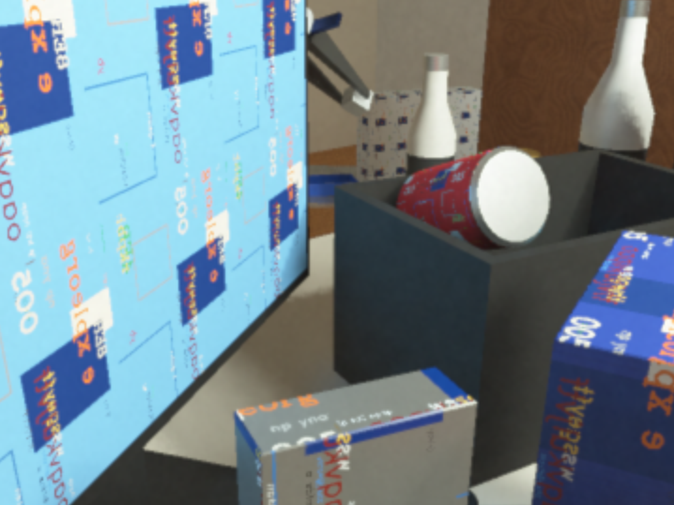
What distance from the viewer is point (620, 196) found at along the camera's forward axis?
29.91 inches

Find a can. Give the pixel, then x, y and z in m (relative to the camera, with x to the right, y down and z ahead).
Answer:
[481,198], at (0.103, -0.038, 0.569)

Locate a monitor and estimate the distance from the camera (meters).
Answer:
[17,293], 0.334 meters

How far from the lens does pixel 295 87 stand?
61.3 cm

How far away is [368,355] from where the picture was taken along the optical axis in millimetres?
646

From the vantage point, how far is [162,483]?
21.10 inches

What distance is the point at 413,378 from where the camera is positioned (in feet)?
1.11

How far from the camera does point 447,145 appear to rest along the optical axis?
98.0 cm

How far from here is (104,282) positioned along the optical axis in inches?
15.48

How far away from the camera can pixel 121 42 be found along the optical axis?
1.277 feet
